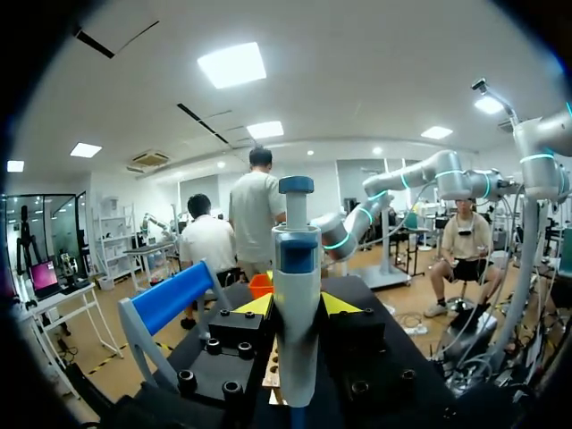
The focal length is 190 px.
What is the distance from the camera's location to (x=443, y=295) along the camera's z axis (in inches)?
53.79

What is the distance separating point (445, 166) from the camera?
50.0cm

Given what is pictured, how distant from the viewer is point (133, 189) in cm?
369.6

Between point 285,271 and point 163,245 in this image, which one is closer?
point 285,271

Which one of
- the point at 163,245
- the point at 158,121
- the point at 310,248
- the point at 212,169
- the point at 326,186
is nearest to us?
the point at 310,248

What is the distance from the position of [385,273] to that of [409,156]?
4.465m

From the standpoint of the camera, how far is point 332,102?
7.706ft

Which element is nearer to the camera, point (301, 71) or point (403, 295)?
point (301, 71)

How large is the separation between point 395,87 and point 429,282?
2.727 meters

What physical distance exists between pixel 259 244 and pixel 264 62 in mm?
1777

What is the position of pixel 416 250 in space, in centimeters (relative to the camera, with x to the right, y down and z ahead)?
(178.1, 39.5, 236.1)

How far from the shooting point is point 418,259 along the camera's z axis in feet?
10.133

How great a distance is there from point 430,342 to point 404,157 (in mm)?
5726

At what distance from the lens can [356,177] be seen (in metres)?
5.523

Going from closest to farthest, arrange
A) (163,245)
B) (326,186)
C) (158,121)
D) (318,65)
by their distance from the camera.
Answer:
(318,65), (158,121), (163,245), (326,186)

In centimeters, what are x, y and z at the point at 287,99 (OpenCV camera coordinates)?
(-11.1, -171.5, 222.0)

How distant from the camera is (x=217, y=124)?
2598 mm

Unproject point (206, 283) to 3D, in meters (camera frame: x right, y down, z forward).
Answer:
(-0.221, 0.150, 0.421)

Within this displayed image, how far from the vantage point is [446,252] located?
4.377 feet

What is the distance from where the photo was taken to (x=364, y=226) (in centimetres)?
74.5

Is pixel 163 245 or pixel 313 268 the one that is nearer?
pixel 313 268

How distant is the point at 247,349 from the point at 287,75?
7.719 ft

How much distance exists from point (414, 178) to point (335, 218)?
385mm
